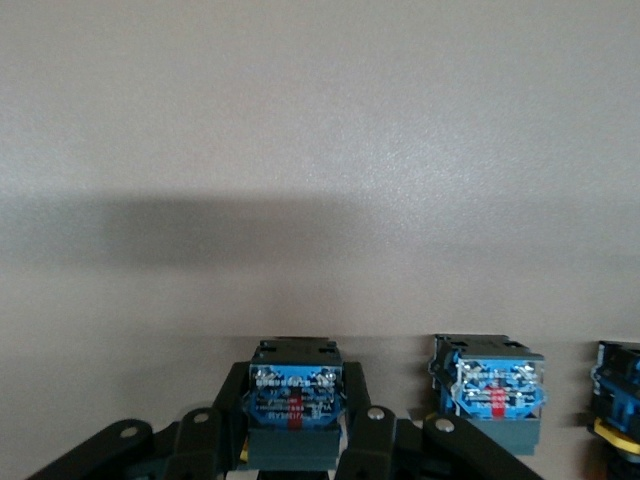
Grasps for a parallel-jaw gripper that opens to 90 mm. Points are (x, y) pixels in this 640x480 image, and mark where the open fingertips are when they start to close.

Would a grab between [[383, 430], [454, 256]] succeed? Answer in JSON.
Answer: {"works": false, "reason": "slips"}

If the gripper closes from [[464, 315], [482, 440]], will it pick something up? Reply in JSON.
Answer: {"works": true}

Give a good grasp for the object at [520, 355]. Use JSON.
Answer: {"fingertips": [[463, 430], [479, 319]]}

